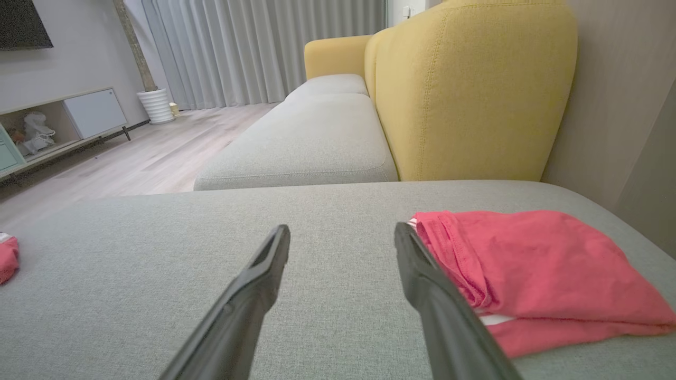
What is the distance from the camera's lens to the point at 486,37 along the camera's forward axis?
44.9cm

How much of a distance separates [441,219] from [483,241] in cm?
4.8

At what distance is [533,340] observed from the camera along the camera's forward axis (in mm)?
207

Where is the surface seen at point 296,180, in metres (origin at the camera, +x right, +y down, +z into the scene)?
(-0.107, -0.077, 0.662)

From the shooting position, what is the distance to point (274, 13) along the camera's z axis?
316.6 cm

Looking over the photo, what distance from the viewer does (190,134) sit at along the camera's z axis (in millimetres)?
2505

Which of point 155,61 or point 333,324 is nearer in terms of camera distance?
point 333,324

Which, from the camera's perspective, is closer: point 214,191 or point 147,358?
point 147,358

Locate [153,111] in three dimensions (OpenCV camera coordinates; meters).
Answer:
(-2.217, -1.202, 3.063)

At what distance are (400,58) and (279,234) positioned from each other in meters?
0.767

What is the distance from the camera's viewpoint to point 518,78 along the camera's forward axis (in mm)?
470

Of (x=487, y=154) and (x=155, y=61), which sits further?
(x=155, y=61)

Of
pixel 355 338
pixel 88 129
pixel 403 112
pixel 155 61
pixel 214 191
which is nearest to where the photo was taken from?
pixel 355 338

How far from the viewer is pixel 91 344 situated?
24.5 centimetres

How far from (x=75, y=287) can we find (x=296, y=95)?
1585 millimetres

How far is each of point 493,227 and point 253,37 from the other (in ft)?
13.043

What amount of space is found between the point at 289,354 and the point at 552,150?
0.664 m

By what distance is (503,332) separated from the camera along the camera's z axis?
21.1 centimetres

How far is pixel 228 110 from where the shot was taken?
11.361 ft

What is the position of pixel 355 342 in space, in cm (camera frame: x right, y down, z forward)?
(1.5, 11.6, 22.8)

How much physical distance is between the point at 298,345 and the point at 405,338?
9.4 centimetres

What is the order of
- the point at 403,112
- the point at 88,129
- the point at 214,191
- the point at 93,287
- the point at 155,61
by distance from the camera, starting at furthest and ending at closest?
the point at 155,61, the point at 88,129, the point at 403,112, the point at 214,191, the point at 93,287

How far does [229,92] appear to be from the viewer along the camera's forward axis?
144.74 inches
